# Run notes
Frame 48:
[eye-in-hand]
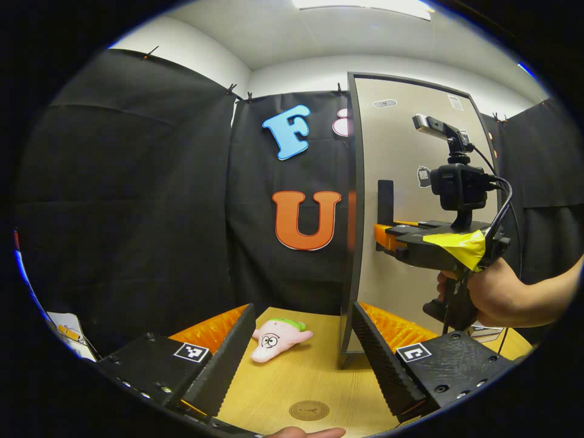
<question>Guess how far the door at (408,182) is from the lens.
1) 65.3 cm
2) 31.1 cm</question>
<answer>2)</answer>
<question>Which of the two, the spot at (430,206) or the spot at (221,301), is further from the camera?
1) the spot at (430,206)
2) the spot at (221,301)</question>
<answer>2)</answer>
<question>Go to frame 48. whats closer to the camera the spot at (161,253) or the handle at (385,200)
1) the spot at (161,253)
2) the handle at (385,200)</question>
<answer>2)</answer>
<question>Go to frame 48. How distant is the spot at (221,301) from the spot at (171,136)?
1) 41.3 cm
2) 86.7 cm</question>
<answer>2)</answer>
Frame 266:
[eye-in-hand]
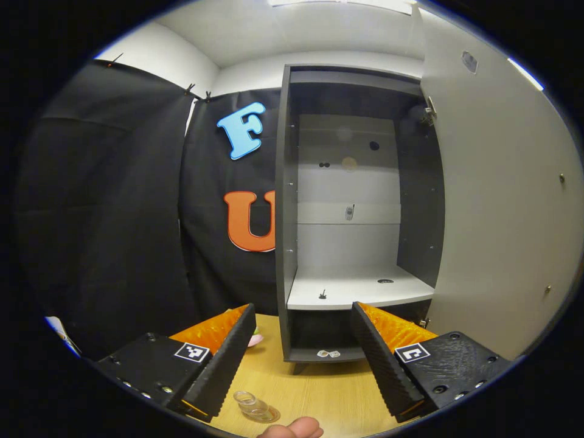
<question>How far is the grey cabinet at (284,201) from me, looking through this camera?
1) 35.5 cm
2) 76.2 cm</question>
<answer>1)</answer>
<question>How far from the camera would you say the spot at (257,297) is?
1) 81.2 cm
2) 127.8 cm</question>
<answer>1)</answer>
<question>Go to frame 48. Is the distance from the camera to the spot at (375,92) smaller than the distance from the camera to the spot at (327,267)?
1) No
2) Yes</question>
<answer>2)</answer>
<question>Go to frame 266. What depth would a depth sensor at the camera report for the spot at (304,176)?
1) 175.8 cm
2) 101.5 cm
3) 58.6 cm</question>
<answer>3)</answer>
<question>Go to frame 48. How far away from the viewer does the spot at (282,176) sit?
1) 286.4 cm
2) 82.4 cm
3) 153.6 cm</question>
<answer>2)</answer>
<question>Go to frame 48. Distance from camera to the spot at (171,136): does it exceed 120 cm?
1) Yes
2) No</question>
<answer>2)</answer>
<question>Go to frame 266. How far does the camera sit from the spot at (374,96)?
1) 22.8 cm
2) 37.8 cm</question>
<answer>2)</answer>
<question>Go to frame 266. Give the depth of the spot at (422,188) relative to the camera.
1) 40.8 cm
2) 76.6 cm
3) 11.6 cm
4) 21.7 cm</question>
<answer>1)</answer>
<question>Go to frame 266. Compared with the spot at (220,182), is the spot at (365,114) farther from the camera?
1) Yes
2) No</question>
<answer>2)</answer>
